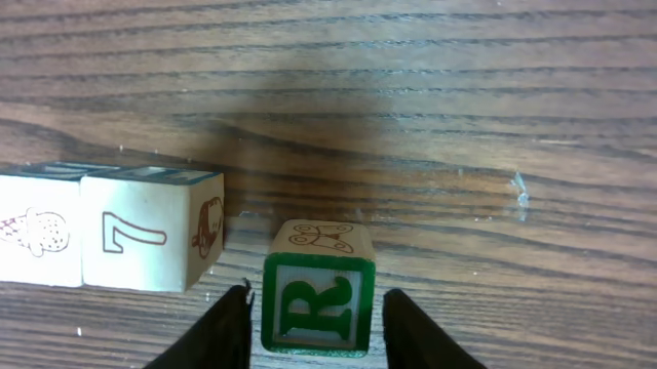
Getting the TCP in line with the teal-lettered cube at 320,267 takes 0.1 centimeters left and 1.9 centimeters up.
To aim the arm at the letter cube at 154,206, jog it 4.5 centimeters left and 2.9 centimeters up.
